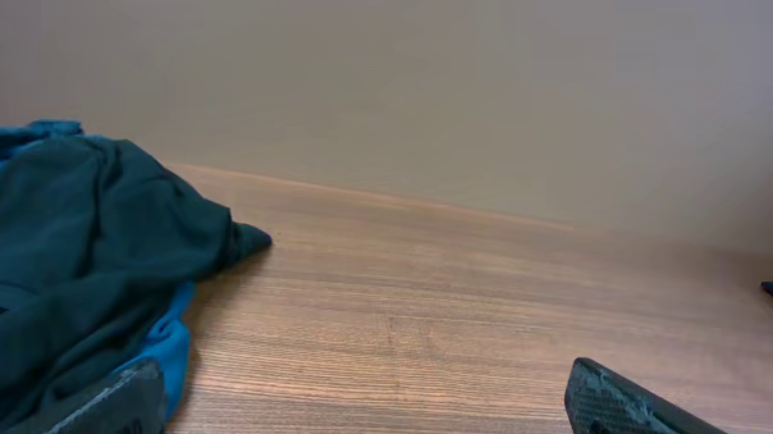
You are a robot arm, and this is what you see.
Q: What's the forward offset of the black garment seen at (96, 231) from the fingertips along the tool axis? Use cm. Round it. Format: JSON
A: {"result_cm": 19}
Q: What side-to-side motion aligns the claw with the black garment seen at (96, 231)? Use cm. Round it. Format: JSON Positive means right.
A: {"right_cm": -20}
